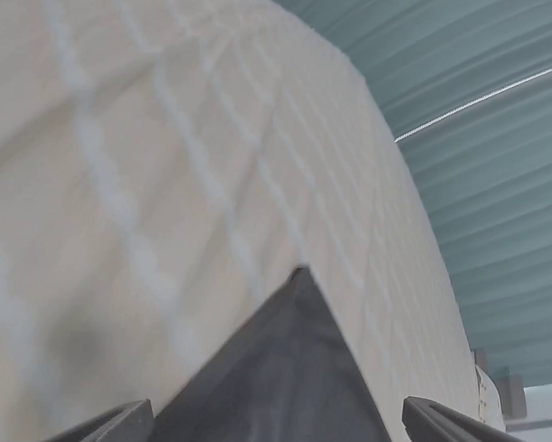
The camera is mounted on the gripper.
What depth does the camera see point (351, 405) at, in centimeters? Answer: 22.3 centimeters
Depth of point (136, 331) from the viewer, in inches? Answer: 5.0 inches
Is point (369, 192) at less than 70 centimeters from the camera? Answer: Yep
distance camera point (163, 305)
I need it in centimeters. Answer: 14.3 centimeters
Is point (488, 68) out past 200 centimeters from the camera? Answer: Nope
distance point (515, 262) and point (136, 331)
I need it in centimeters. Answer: 165.3 centimeters
